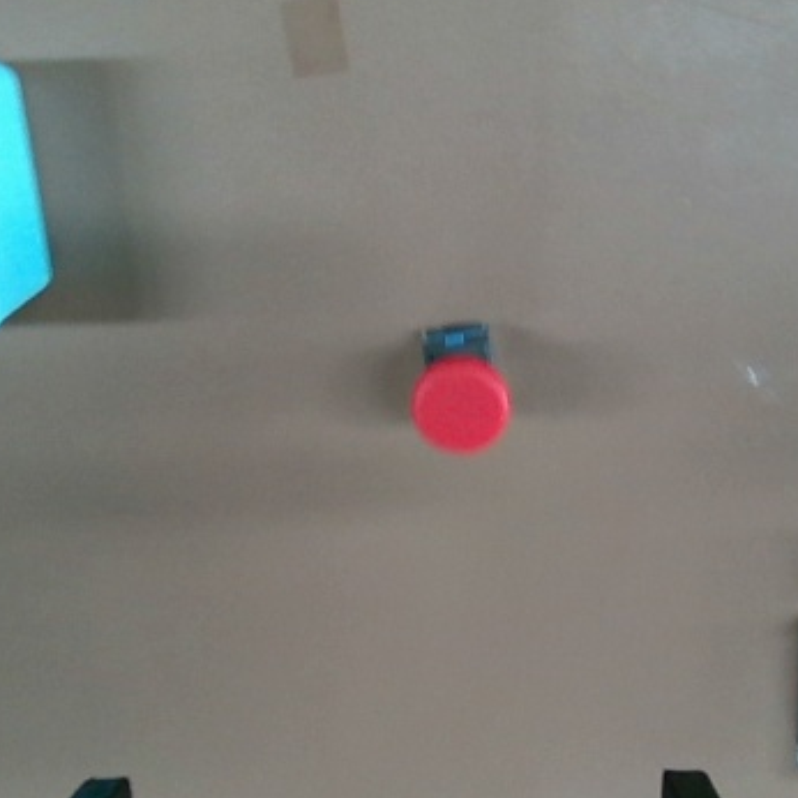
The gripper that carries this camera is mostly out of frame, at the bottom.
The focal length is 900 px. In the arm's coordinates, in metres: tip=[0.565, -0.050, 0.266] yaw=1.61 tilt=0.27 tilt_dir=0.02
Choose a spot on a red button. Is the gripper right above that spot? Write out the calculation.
Red button: pixel (460, 402)
Spot straight below the gripper: (433, 436)
Offset right in the picture ~ 0.011 m
Offset up in the picture ~ 0.014 m
Picture right, in the arm's axes = (cos(yaw), sin(yaw)) = (cos(1.61), sin(1.61)) = (-0.039, 0.999)
Picture up, in the arm's axes = (-sin(yaw), cos(yaw)) = (-0.999, -0.039)
Move = offset right * picture right + offset up * picture up = 0.011 * (-0.039, 0.999) + 0.014 * (-0.999, -0.039) = (-0.014, 0.010) m
New position = tip + move = (0.565, -0.050) + (-0.014, 0.010) = (0.551, -0.040) m
Length of the move = sqrt((-0.014)**2 + 0.010**2) = 0.017 m
Lined up (within 0.02 m)? 0.017 < 0.02, so yes
